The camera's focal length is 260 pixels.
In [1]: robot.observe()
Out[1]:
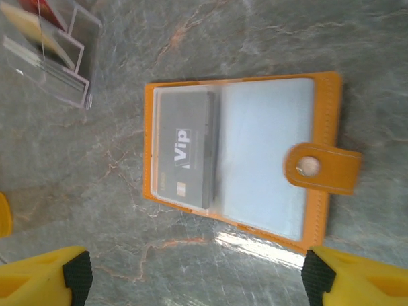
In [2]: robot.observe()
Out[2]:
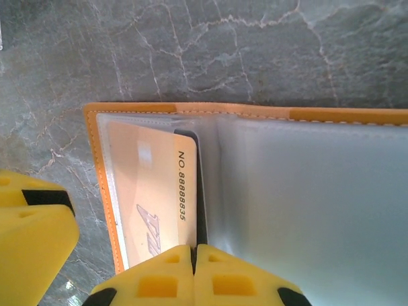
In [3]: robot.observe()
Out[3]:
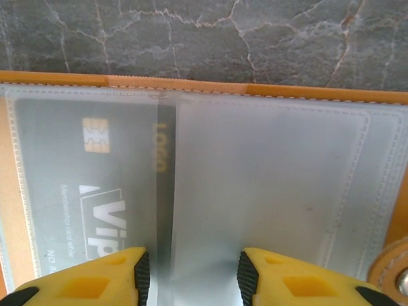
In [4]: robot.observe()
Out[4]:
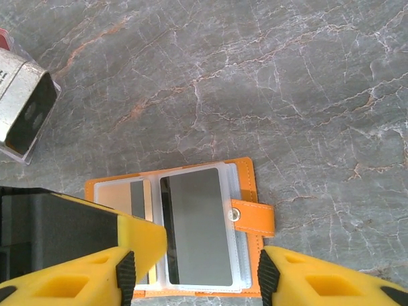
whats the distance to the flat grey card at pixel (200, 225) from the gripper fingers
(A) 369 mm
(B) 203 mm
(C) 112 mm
(C)
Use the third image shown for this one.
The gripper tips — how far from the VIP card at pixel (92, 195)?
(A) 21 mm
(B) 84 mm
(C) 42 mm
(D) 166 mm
(C)
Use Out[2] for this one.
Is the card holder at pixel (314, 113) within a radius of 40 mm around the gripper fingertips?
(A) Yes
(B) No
(B)
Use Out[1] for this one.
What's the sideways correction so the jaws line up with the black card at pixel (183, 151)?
10 mm to the left
